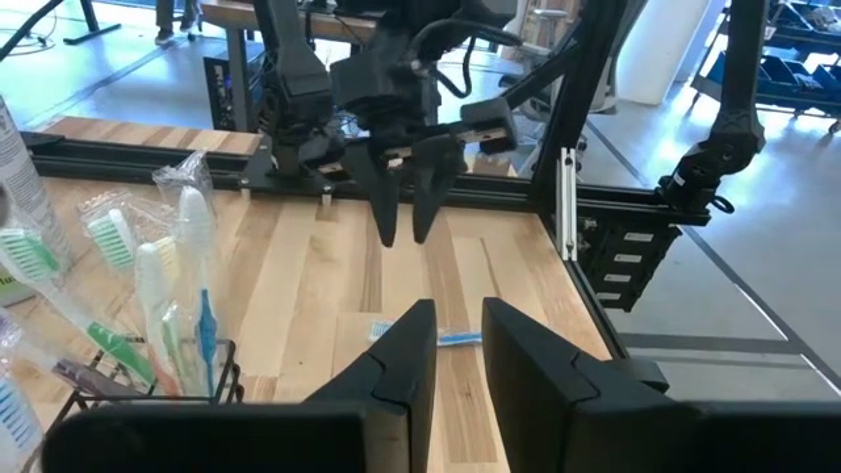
The toothbrush at column 28, row 258 is positioned to the gripper's left.
The forward distance from the fingertips along the approach axis to the toothbrush at column 28, row 258 is 0.084 meters.
